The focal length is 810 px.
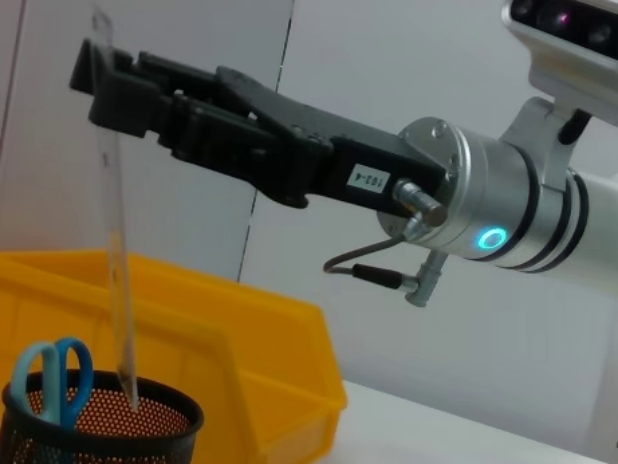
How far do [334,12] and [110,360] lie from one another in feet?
1.74

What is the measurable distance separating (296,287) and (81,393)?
55.6 cm

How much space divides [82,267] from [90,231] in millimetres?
57

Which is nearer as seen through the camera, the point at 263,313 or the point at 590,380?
the point at 263,313

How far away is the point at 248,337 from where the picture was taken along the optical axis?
0.59 meters

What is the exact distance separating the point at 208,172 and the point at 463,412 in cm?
36.4

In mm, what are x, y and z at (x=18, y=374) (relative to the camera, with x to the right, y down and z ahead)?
(-114, 56, 322)

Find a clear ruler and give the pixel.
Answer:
(114, 207)

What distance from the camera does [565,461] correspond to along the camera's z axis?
2.417 ft

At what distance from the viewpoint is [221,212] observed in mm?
857

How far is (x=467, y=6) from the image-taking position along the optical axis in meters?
0.84

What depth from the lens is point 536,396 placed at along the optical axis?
2.723 feet

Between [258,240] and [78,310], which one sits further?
[258,240]

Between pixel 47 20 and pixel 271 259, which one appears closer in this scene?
pixel 47 20

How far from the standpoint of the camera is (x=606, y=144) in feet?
2.64

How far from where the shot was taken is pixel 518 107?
83.1cm

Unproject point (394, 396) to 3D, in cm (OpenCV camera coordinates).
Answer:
(9.3, 17.8, 87.9)

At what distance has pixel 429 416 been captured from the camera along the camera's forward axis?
2.612ft
